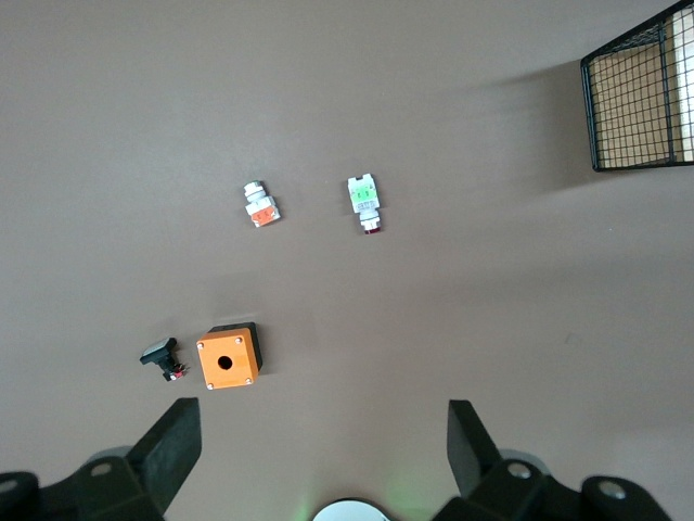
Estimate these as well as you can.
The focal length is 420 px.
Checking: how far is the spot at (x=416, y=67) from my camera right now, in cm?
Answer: About 58.9 cm from the camera.
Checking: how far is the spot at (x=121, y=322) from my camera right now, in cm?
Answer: About 67.6 cm from the camera.
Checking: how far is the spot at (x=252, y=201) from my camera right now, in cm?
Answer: About 60.7 cm from the camera.
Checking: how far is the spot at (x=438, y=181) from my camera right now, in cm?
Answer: About 61.8 cm from the camera.
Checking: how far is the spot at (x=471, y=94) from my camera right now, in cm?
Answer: About 59.3 cm from the camera.
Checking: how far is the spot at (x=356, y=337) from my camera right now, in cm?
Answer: About 66.7 cm from the camera.
